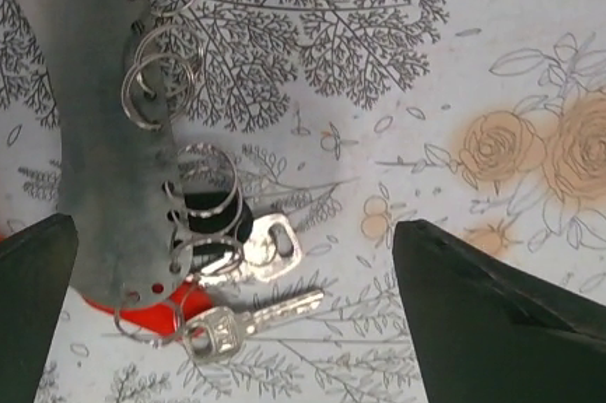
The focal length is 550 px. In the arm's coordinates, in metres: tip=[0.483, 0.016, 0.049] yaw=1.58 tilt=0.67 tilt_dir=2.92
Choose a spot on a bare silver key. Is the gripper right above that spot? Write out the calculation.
Bare silver key: at (216, 335)
Spot straight below the gripper: (215, 193)
Offset right in the image ≈ 0.000 m
Offset up in the image ≈ -0.053 m
Image right, in the arm's axes = (cos(yaw), sin(yaw)) = (cos(1.58), sin(1.58)) = (-0.009, 1.000)
Image up, in the arm's axes = (-sin(yaw), cos(yaw)) = (-1.000, -0.009)
Move = offset right × image right + offset up × image up = 0.000 × (-0.009, 1.000) + (-0.053) × (-1.000, -0.009) = (0.053, 0.000) m
Target = tip + move = (0.483, 0.016) + (0.053, 0.000) = (0.536, 0.016) m
Distance to move = √(0.053² + 0.000²) = 0.053 m
Lined up (within 0.02 m)? 0.053 ≥ 0.02, so no
